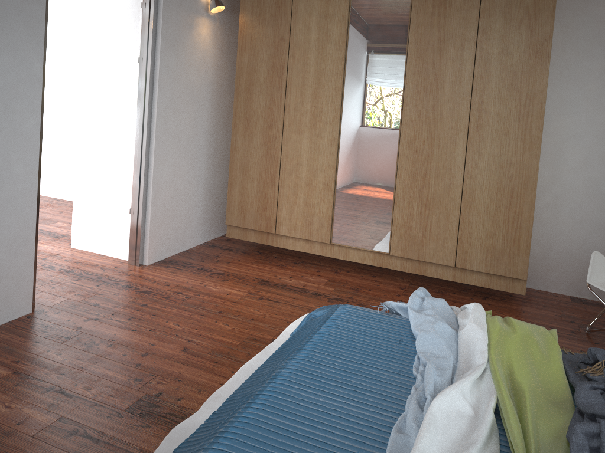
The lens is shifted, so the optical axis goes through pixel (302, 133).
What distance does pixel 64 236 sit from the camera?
4202mm

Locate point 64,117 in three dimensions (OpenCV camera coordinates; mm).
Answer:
(-2529, -164, 5482)

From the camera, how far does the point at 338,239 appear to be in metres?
3.73

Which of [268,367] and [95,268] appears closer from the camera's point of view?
[268,367]

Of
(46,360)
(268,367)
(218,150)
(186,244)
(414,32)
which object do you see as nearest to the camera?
(268,367)

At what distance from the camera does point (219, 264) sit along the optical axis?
3.79 metres

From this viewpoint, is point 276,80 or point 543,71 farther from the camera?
point 276,80

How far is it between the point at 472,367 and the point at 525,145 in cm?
177

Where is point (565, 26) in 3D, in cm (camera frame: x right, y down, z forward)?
(186, -75, 366)

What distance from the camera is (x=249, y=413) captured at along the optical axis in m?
1.55

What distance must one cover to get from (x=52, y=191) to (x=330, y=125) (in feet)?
11.6

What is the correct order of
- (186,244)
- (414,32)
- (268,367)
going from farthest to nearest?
(186,244)
(414,32)
(268,367)

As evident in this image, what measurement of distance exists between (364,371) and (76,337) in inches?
59.5

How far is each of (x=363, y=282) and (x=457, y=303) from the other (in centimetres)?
64

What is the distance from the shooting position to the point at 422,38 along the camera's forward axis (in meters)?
3.45

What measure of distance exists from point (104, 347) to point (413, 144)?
2.20 m

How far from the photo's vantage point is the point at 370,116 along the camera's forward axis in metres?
3.62

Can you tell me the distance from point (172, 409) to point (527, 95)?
261 centimetres

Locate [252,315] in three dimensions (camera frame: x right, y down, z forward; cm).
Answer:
(-29, 105, 294)

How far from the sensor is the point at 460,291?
361cm

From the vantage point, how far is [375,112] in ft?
11.8

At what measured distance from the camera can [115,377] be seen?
2.22 m
